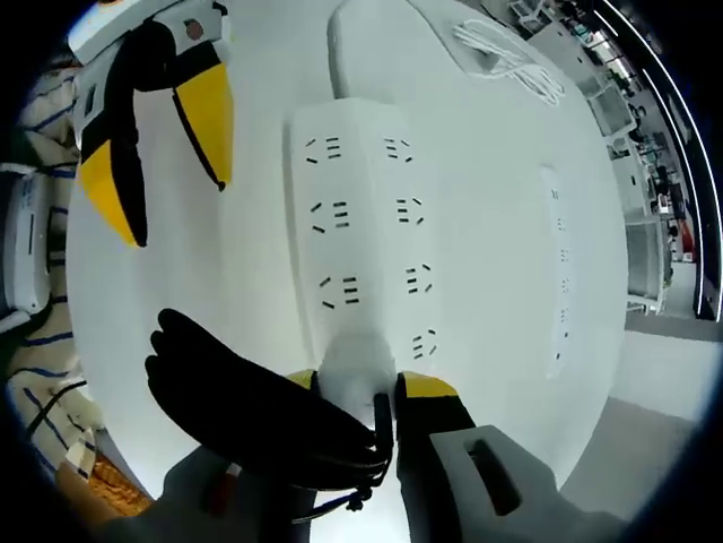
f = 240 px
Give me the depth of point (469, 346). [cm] About 19.5 centimeters
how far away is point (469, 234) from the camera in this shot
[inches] About 7.6 inches
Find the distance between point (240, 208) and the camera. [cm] About 15.0 centimeters
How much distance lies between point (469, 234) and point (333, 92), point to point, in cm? About 17.3 centimeters
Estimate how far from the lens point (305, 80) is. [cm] About 15.8 centimeters
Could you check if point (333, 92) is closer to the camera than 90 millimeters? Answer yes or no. No
